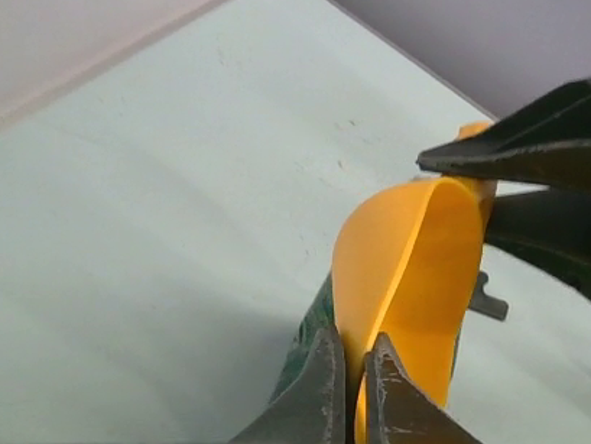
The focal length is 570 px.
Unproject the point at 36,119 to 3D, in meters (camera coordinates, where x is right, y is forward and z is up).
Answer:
(-0.258, 0.617, 0.102)

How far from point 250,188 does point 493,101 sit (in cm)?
43.9

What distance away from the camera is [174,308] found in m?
0.531

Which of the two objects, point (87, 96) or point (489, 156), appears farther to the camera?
point (87, 96)

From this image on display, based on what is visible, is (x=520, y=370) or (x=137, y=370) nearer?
(x=137, y=370)

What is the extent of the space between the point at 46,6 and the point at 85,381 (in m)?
0.351

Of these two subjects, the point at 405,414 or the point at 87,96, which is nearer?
the point at 405,414

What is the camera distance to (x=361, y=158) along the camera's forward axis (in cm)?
68.8

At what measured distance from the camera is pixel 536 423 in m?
0.542

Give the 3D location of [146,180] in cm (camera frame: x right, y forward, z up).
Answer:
(-14.8, 60.3, 4.1)

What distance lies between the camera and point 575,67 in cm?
74.6

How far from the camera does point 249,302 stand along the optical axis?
1.803ft

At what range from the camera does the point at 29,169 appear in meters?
0.581

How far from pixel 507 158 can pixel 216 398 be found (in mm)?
364

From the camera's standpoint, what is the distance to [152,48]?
2.329 feet

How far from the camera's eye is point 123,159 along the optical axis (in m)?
0.611

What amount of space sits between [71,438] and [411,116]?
540mm

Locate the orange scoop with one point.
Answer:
[419,265]
